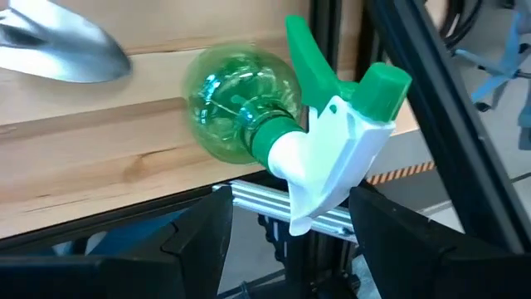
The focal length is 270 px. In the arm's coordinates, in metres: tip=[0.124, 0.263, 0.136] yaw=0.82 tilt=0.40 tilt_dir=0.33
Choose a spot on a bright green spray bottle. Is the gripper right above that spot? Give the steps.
Bright green spray bottle: at (241, 105)
Going straight down, the gripper lands at: (235, 105)
Offset right in the image ≈ 0.004 m
Offset up in the image ≈ 0.000 m
Image right, in the arm's axes = (cos(yaw), sin(yaw)) = (cos(0.82), sin(0.82)) = (0.682, 0.731)
Image up, in the arm's axes = (-sin(yaw), cos(yaw)) = (-0.731, 0.682)
Move = offset right × image right + offset up × image up = 0.004 × (0.682, 0.731) + 0.000 × (-0.731, 0.682) = (0.003, 0.003) m
New position = tip + move = (0.124, 0.263) + (0.003, 0.003) = (0.127, 0.266) m
Distance to move = √(0.003² + 0.003²) = 0.004 m
Lined up (within 0.02 m)? 0.004 < 0.02, so yes
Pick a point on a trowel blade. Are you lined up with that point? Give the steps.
Trowel blade: at (57, 50)
Going straight down, the gripper lands at: (235, 105)
Offset right in the image ≈ -0.108 m
Offset up in the image ≈ 0.037 m
Image right, in the arm's axes = (cos(yaw), sin(yaw)) = (cos(0.82), sin(0.82)) = (0.682, 0.731)
Image up, in the arm's axes = (-sin(yaw), cos(yaw)) = (-0.731, 0.682)
Move = offset right × image right + offset up × image up = -0.108 × (0.682, 0.731) + 0.037 × (-0.731, 0.682) = (-0.101, -0.054) m
New position = tip + move = (0.124, 0.263) + (-0.101, -0.054) = (0.023, 0.209) m
Distance to move = √((-0.101)² + (-0.054)²) = 0.115 m
Lined up (within 0.02 m)? 0.115 ≥ 0.02, so no
